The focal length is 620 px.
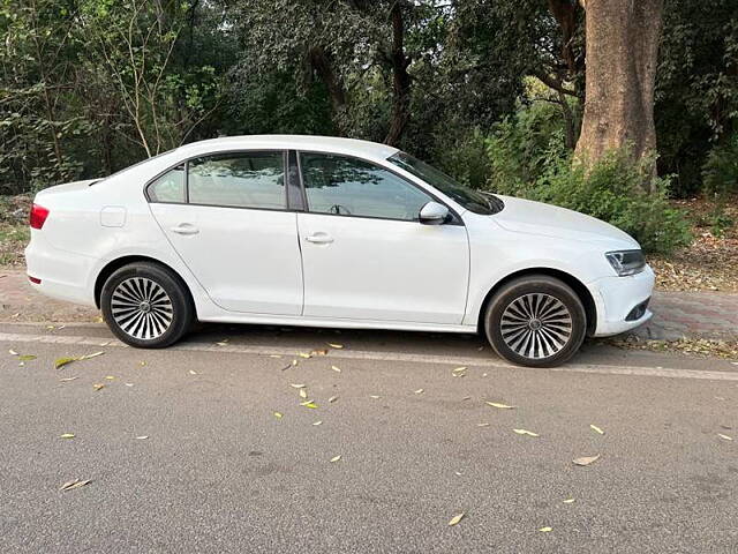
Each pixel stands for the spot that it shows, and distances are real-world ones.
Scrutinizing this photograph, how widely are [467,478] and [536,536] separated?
530 millimetres

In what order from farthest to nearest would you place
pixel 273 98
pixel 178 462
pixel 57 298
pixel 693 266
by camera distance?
pixel 273 98
pixel 693 266
pixel 57 298
pixel 178 462

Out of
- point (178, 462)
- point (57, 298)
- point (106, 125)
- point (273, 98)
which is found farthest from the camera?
point (273, 98)

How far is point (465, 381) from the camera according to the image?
450cm

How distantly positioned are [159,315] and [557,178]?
16.8 ft

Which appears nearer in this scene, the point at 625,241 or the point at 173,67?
the point at 625,241

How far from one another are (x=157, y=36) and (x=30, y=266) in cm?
803

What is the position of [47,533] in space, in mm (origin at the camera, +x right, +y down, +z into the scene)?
(-1458, 1164, 2812)

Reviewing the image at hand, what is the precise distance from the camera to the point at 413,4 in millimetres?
13000

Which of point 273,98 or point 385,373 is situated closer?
point 385,373

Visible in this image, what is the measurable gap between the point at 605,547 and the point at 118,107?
1367 cm

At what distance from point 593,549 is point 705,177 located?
14.3m

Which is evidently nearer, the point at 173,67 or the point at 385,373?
the point at 385,373

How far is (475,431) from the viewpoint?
3.77 meters

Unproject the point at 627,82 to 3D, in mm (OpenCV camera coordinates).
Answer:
(3352, -2516, 8023)

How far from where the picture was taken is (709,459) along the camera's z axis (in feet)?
11.3

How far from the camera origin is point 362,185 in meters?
4.84

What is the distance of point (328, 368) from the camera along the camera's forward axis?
15.6 feet

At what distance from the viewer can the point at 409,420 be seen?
390 centimetres

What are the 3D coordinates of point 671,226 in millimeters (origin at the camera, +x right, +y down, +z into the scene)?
(3677, -609, 7527)

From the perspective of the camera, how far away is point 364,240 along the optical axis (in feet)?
15.4

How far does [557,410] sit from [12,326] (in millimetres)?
4910

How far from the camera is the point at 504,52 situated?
1395 cm
